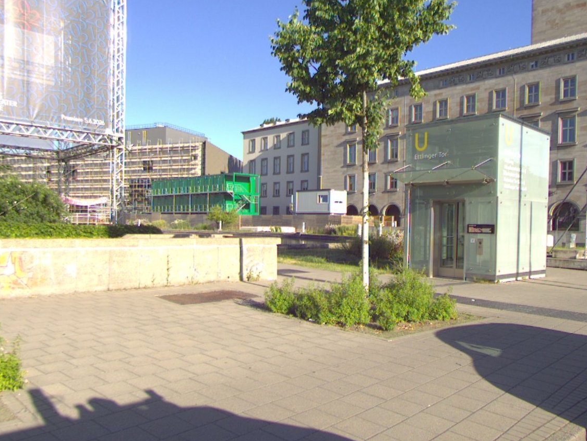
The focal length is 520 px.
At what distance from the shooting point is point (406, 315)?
7724 millimetres

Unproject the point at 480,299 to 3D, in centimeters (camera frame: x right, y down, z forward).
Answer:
(352, 144, 988)

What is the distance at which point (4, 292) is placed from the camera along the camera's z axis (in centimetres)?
812

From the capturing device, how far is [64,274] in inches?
345

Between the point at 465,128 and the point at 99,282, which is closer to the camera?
the point at 99,282

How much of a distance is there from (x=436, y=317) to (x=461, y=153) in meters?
7.41

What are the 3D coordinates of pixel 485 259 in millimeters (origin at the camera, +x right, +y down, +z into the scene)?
(4998, 992, 13717)

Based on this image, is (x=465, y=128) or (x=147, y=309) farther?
(x=465, y=128)

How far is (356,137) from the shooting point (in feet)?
243

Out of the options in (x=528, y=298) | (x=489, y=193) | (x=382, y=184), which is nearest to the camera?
(x=528, y=298)

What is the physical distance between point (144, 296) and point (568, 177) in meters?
55.5

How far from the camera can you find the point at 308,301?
25.1 ft

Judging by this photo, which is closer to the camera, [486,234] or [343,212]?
[486,234]

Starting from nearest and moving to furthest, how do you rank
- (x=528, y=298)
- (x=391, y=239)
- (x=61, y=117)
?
(x=528, y=298), (x=61, y=117), (x=391, y=239)

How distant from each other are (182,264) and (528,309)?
6.45m

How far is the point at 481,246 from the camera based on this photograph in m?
13.8

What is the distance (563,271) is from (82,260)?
14148 mm

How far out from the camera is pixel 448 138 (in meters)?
14.5

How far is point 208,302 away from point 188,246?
238 centimetres

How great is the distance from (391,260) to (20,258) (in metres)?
13.1

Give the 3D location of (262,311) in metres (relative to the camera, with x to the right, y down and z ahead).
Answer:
(-0.46, 1.31, 7.72)

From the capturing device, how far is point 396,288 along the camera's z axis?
777 centimetres

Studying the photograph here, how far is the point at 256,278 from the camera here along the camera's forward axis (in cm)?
1169
